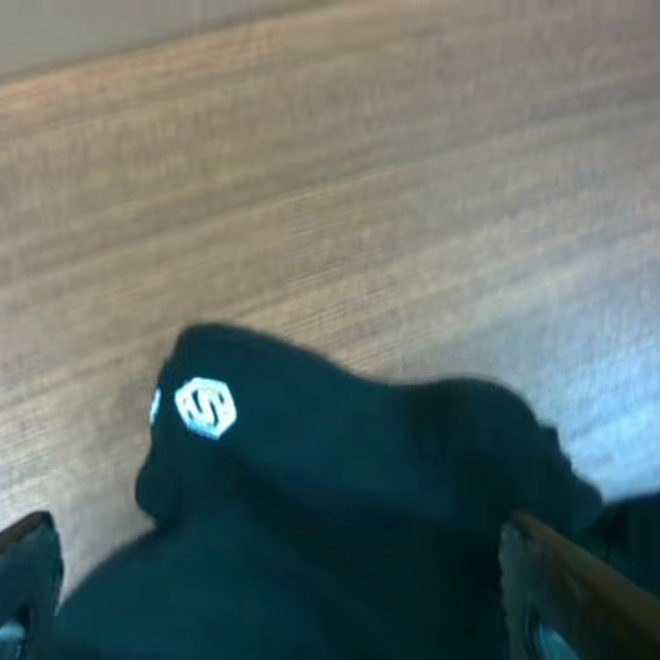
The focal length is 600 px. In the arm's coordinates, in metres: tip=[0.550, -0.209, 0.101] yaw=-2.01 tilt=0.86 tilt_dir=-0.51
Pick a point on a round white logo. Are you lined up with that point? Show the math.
Round white logo: pixel (204, 402)
Spot straight below the gripper: (255, 563)
Error right in the picture ≈ -0.018 m
Error up in the picture ≈ 0.050 m
Picture right, in the arm's axes = (cos(yaw), sin(yaw)) = (cos(-2.01), sin(-2.01)) = (-0.425, -0.905)
Picture up, in the arm's axes = (-sin(yaw), cos(yaw)) = (0.905, -0.425)
Move = error right · picture right + error up · picture up = -0.018 · (-0.425, -0.905) + 0.050 · (0.905, -0.425) = (0.053, -0.005) m
New position = tip + move = (0.550, -0.209) + (0.053, -0.005) = (0.603, -0.214) m
Length of the move = √(0.053² + (-0.005)²) = 0.053 m
Lined up (within 0.02 m)? 0.053 ≥ 0.02, so no
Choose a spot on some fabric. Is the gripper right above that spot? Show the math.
Fabric: pixel (334, 484)
Spot straight below the gripper: (255, 563)
Error right in the picture ≈ 0.026 m
Error up in the picture ≈ 0.025 m
Picture right, in the arm's axes = (cos(yaw), sin(yaw)) = (cos(-2.01), sin(-2.01)) = (-0.425, -0.905)
Picture up, in the arm's axes = (-sin(yaw), cos(yaw)) = (0.905, -0.425)
Move = error right · picture right + error up · picture up = 0.026 · (-0.425, -0.905) + 0.025 · (0.905, -0.425) = (0.012, -0.034) m
New position = tip + move = (0.550, -0.209) + (0.012, -0.034) = (0.562, -0.243) m
Length of the move = √(0.012² + (-0.034)²) = 0.036 m
Lined up (within 0.02 m)? 0.036 ≥ 0.02, so no
